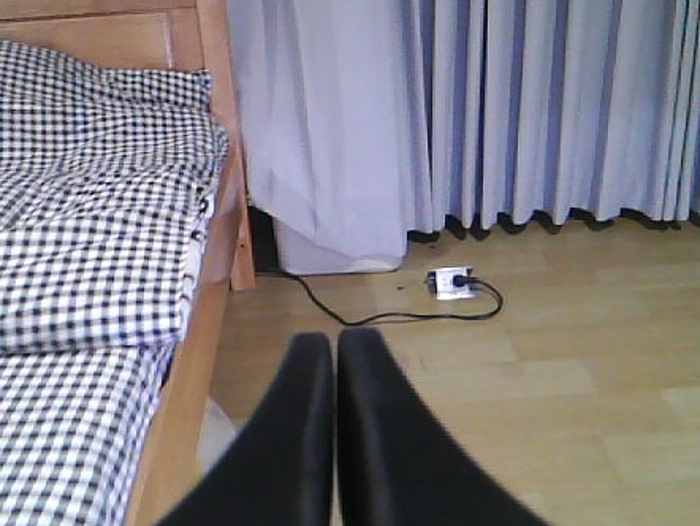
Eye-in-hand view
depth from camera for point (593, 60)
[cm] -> Looks like 204.3 cm.
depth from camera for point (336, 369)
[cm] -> Looks like 10.6 cm.
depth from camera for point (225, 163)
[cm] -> Looks like 168.2 cm.
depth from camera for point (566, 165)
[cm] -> Looks like 213.9 cm.
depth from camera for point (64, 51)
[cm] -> Looks like 172.8 cm.
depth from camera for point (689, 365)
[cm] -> Looks like 169.1 cm.
